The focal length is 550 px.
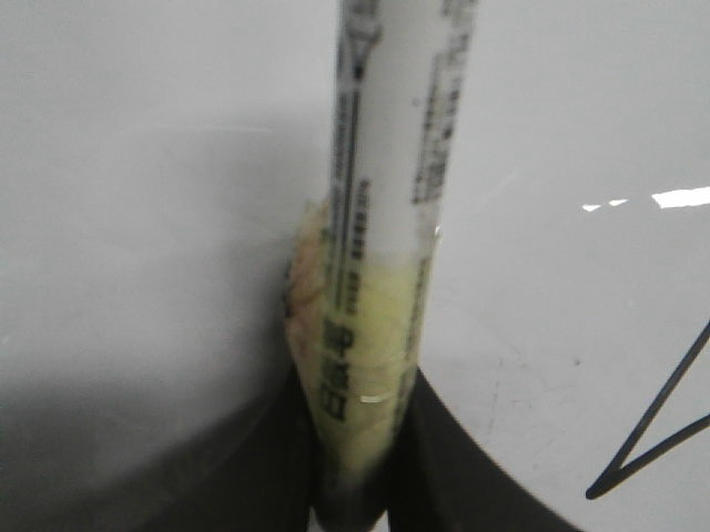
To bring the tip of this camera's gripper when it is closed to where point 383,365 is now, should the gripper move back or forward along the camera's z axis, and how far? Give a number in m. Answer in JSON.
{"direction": "back", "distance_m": 0.025}

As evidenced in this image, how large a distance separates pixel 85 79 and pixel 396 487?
88 millimetres

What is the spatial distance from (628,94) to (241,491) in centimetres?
10.8

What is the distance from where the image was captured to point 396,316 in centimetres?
8.5

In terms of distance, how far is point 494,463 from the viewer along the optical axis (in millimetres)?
78

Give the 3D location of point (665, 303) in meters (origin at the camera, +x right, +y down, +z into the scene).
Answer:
(0.073, 0.014, 0.130)

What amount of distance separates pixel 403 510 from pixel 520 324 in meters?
0.053

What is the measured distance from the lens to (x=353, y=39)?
6.9cm

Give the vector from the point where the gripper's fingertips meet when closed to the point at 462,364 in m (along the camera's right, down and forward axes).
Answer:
(0.024, -0.006, 0.006)

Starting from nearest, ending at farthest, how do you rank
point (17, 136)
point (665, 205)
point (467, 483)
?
point (467, 483), point (17, 136), point (665, 205)

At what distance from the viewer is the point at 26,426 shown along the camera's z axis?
0.108 metres

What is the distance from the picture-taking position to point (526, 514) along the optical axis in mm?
65

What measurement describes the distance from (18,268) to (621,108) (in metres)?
0.125

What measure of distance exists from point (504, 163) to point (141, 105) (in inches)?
2.85

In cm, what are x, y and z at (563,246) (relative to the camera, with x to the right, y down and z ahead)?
(4.6, 0.1, 12.2)

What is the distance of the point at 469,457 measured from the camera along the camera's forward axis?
7.8cm

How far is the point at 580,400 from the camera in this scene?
0.130 metres

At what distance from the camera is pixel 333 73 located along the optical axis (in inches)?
4.11

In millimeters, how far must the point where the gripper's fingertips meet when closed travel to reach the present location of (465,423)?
28

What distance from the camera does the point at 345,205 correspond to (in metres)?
0.078

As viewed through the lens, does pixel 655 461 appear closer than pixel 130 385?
No

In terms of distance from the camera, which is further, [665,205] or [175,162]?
[665,205]

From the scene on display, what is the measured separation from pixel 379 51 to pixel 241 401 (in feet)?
0.257

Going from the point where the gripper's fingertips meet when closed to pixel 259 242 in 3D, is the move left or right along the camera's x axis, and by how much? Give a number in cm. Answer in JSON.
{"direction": "left", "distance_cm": 1.9}

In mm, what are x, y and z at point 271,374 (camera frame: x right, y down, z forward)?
(-18, 27, 115)

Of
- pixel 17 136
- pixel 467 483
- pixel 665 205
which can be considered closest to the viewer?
pixel 467 483

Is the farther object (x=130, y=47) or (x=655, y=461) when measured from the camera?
(x=655, y=461)
